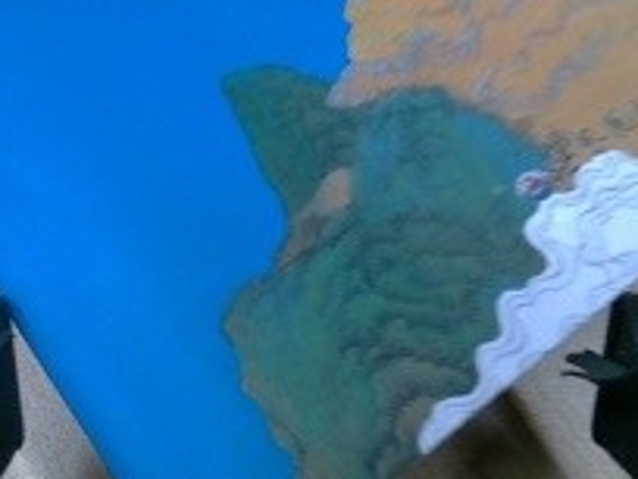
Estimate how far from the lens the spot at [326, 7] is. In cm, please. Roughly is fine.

Roughly 10 centimetres from the viewpoint.

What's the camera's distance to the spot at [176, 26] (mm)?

Somewhere near 103 millimetres.

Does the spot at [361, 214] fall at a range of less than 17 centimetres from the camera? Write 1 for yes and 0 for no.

1

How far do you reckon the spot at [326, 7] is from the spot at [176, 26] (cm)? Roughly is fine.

It comes to 2 centimetres.

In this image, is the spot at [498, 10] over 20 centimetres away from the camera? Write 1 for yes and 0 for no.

0

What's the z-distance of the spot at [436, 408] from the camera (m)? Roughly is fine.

Roughly 0.08 metres from the viewpoint.

